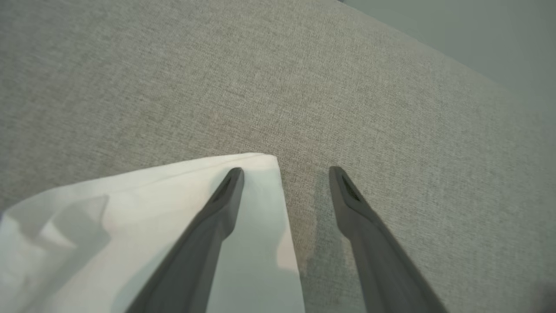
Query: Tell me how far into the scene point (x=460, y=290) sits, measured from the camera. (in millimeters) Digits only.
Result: 130
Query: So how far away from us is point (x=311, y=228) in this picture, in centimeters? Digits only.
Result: 11.6
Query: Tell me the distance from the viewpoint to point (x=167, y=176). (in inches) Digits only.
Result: 4.1
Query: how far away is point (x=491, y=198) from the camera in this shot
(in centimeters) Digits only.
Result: 15.0
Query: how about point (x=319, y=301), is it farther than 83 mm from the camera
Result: Yes
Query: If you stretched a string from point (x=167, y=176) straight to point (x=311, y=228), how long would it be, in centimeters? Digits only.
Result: 7.9
